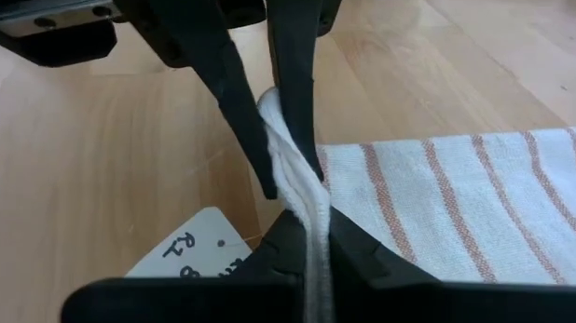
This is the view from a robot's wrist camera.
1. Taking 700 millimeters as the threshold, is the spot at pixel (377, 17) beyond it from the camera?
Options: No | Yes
No
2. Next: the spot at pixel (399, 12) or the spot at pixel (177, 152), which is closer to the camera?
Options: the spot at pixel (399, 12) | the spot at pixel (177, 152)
the spot at pixel (177, 152)
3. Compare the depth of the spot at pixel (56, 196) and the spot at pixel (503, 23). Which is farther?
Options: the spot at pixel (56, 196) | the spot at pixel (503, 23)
the spot at pixel (503, 23)
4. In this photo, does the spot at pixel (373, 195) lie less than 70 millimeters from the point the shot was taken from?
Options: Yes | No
No
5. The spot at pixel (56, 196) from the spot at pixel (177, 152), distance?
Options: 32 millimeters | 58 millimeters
58 millimeters
